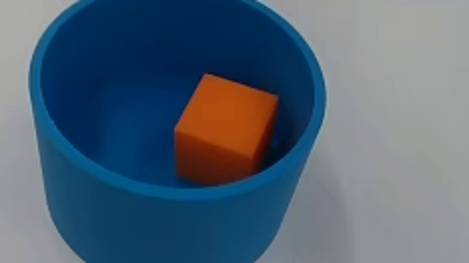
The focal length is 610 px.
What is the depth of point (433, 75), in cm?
49.7
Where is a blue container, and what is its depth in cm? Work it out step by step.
Pixel: (135, 223)
Opposite edges: (39, 135), (315, 135)
Apparent span = 315 - 39 = 276 px
True span ≈ 14.4 cm
Depth = focal length * true span / apparent span = 610 * 14.4 / 276 = 31.8 cm
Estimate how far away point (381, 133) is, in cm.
45.3
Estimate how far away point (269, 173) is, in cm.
30.1
